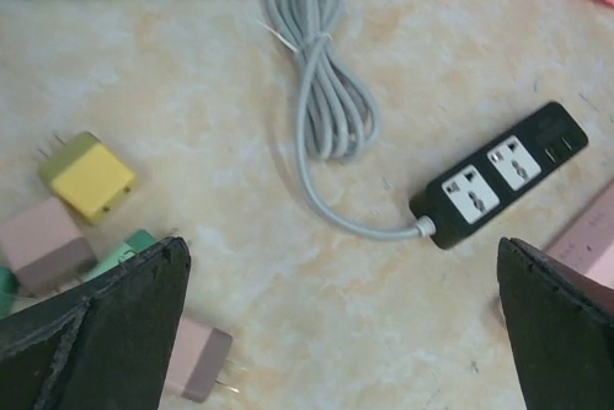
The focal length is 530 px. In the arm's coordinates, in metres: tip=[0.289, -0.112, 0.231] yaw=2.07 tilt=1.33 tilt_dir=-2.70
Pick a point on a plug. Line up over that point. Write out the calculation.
Plug: pixel (486, 182)
Spot straight below the gripper: (268, 358)
Gap right in the picture ≈ 0.150 m
Gap up in the picture ≈ 0.124 m
Picture right, in the arm's axes = (cos(yaw), sin(yaw)) = (cos(2.07), sin(2.07)) = (-0.479, 0.878)
Picture up, in the arm's axes = (-sin(yaw), cos(yaw)) = (-0.878, -0.479)
Move = gap right · picture right + gap up · picture up = 0.150 · (-0.479, 0.878) + 0.124 · (-0.878, -0.479) = (-0.181, 0.072) m
New position = tip + move = (0.289, -0.112) + (-0.181, 0.072) = (0.108, -0.040) m
Length of the move = √((-0.181)² + 0.072²) = 0.195 m
Lined up to begin with (within 0.02 m)? 0.195 ≥ 0.02, so no
